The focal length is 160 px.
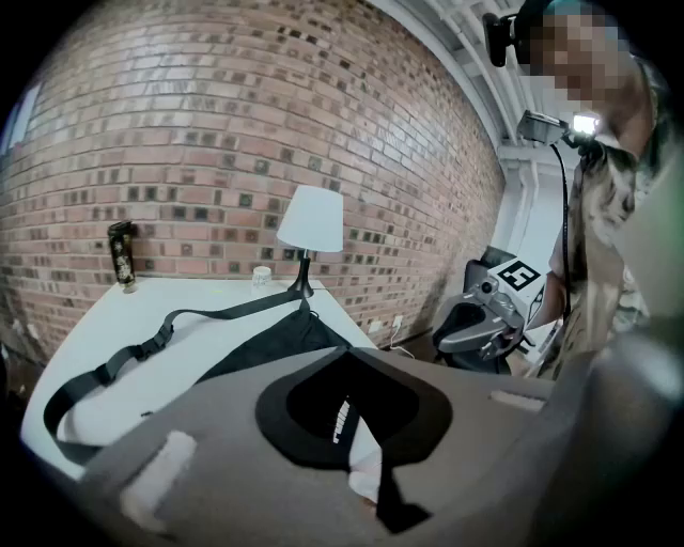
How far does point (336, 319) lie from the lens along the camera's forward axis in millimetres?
482

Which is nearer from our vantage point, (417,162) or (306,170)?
(306,170)

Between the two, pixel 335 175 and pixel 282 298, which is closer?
pixel 282 298

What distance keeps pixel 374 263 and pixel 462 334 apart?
0.699 metres

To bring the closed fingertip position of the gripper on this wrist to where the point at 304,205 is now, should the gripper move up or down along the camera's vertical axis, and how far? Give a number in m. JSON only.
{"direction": "up", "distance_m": 0.234}

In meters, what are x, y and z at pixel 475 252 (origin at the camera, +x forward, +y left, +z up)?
(1.649, -1.608, 0.221)

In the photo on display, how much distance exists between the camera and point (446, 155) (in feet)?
2.683

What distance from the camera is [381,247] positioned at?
836 mm

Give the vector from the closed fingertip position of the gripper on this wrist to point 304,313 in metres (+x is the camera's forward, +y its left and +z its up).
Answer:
(0.263, 0.102, -0.049)

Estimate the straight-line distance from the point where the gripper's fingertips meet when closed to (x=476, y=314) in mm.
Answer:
214

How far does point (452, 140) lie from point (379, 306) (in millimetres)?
1258

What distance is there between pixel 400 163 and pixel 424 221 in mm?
407

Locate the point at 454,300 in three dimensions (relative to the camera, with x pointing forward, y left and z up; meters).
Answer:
(0.228, -0.179, -0.049)

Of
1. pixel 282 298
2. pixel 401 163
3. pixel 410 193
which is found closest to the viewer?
pixel 282 298

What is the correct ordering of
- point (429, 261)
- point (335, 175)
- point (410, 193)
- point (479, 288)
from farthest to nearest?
point (429, 261)
point (410, 193)
point (335, 175)
point (479, 288)

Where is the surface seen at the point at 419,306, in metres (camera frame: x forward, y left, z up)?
(1.339, -0.675, -0.315)

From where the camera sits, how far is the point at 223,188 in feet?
1.355

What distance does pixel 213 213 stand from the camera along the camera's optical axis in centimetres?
42.5

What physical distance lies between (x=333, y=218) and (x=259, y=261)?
0.329 meters

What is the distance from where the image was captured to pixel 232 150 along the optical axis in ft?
1.233

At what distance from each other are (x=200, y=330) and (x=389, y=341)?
1354 millimetres

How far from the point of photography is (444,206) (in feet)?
3.242

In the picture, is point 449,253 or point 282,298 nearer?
point 282,298

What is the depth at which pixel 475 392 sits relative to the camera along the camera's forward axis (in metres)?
0.041

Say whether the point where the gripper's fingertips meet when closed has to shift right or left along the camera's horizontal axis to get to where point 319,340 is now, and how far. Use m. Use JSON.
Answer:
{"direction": "left", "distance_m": 0.061}

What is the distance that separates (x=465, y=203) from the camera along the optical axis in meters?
1.133

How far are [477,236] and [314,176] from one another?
190.0 cm
